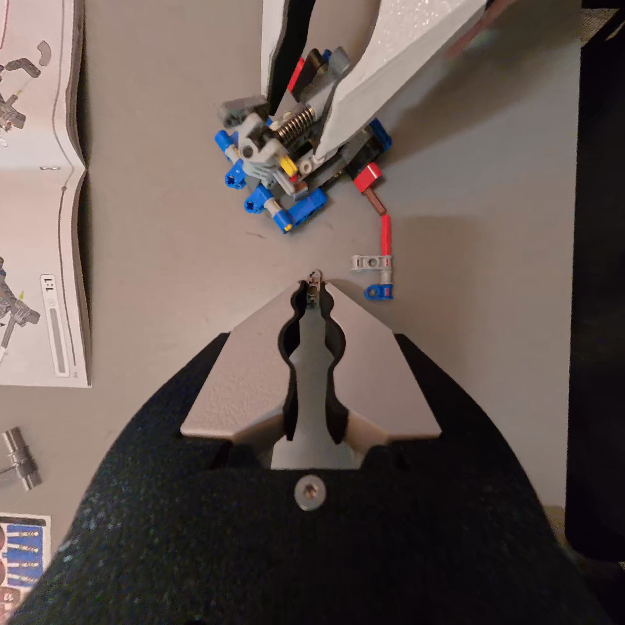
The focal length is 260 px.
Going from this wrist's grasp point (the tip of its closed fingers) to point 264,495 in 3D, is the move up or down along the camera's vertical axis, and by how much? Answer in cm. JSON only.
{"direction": "down", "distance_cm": 4.9}

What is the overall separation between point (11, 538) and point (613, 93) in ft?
1.49

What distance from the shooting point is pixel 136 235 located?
0.526 ft

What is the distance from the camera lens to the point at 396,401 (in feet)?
0.24

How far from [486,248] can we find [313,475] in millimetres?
153

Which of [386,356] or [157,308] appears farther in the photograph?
[157,308]

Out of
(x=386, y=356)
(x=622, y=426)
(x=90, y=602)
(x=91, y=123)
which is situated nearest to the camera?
(x=90, y=602)

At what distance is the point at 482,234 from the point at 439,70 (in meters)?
0.10

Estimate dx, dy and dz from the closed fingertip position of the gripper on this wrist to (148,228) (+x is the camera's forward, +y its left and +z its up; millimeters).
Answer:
(7, 100, 37)

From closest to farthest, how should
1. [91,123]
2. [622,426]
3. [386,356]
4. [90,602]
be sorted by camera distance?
[90,602] → [386,356] → [622,426] → [91,123]

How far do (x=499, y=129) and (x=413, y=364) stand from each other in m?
0.15

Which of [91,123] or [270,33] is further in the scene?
[91,123]

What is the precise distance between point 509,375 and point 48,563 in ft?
1.01

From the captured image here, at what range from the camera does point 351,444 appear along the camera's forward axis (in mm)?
75

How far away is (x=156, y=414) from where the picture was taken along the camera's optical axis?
0.07 metres

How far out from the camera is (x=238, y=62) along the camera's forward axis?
154mm

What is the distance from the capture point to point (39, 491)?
0.549 ft

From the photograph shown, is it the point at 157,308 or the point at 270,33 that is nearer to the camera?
the point at 270,33

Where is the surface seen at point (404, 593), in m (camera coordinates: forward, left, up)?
(0.039, -0.014, -0.042)

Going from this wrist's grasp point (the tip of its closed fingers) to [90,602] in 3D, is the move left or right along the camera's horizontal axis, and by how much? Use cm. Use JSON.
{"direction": "left", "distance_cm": 3.2}

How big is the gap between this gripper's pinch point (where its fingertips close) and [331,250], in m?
0.02

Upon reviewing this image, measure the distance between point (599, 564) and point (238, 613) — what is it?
26.3cm

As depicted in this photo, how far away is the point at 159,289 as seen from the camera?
16.0cm

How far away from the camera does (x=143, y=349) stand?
0.530 ft

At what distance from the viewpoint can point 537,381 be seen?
147mm

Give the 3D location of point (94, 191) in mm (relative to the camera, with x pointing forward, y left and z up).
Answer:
(161, 134, 74)

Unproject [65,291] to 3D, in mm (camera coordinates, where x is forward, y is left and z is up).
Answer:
(155, 146, 13)
